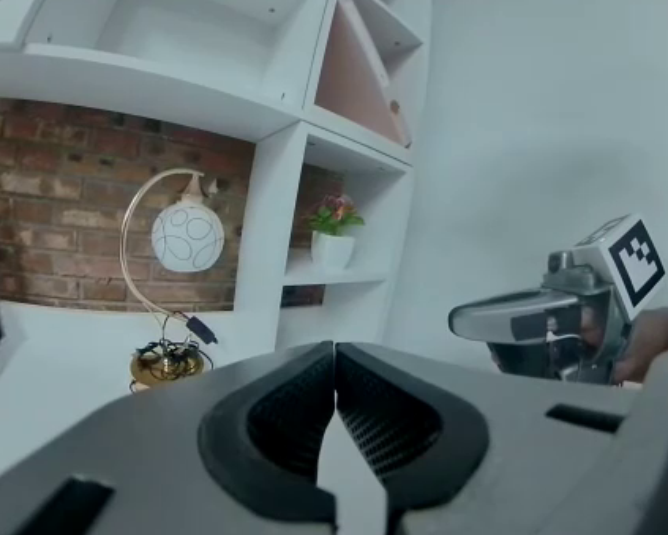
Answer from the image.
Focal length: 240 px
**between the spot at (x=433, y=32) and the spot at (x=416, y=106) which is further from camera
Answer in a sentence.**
Of the pair the spot at (x=433, y=32) and the spot at (x=416, y=106), the one farther out is the spot at (x=433, y=32).

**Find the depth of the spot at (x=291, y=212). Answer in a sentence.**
From the viewpoint of this photo, the spot at (x=291, y=212) is 35.0 centimetres away.

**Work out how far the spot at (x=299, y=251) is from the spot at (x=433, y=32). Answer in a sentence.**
distance from the spot at (x=299, y=251) to the spot at (x=433, y=32) is roughly 88.6 centimetres

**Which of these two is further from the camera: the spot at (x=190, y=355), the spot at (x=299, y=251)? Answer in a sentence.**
As for the spot at (x=190, y=355) and the spot at (x=299, y=251), the farther away is the spot at (x=299, y=251).

